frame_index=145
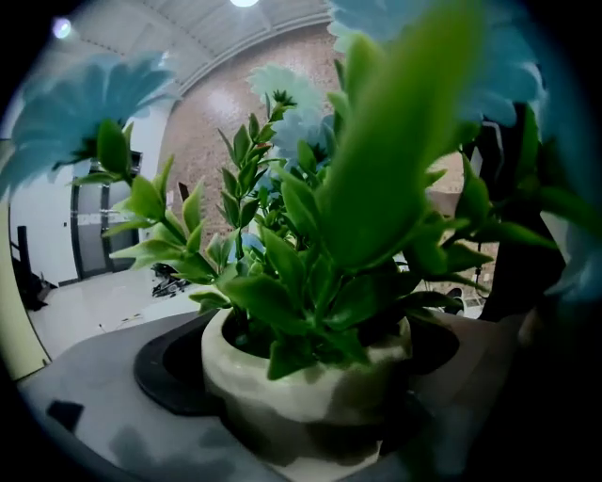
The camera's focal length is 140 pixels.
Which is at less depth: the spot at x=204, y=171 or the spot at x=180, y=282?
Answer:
the spot at x=180, y=282
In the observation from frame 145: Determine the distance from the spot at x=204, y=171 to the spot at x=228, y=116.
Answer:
around 109 centimetres
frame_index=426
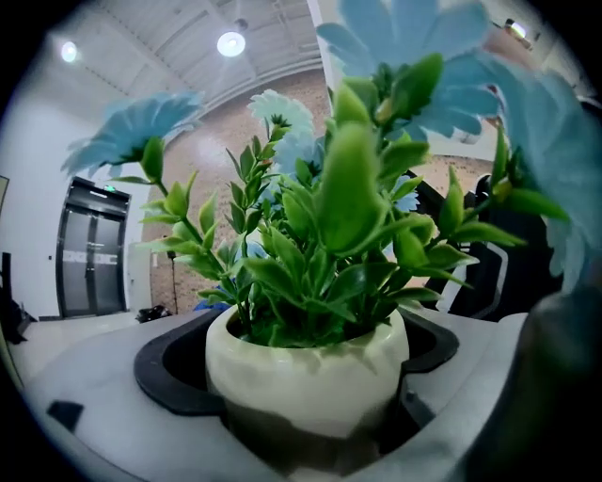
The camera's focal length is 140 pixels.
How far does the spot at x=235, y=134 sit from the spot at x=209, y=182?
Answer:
around 107 centimetres
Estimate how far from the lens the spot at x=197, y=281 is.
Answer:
around 195 centimetres
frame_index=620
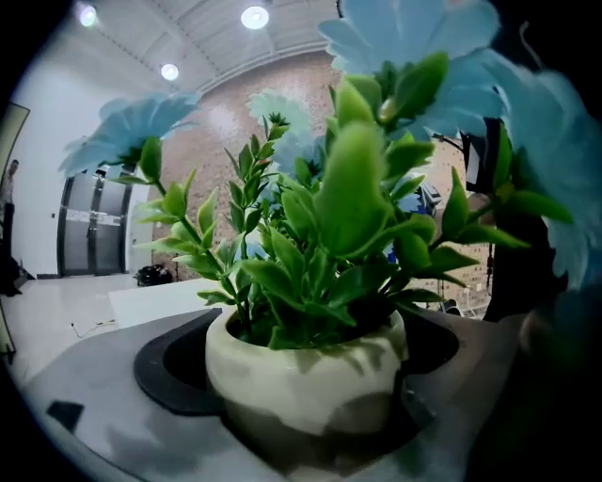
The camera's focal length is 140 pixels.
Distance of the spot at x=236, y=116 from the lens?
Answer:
around 206 centimetres
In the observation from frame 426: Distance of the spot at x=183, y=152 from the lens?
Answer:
around 265 centimetres
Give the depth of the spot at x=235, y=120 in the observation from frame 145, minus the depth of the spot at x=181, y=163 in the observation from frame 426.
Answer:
-76 centimetres
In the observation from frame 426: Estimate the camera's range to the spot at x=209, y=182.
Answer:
around 217 centimetres
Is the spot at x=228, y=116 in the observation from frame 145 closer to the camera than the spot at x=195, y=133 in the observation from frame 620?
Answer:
yes
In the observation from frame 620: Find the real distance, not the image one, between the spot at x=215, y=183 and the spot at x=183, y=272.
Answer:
around 170 centimetres
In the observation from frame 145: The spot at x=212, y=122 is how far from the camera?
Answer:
around 199 centimetres
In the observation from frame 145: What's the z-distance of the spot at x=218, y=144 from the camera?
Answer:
around 196 centimetres
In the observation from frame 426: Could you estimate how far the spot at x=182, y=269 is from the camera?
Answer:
around 208 centimetres
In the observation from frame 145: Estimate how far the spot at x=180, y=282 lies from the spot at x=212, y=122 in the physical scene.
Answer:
around 298 centimetres
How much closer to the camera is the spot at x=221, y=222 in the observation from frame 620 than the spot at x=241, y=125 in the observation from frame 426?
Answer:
29 centimetres
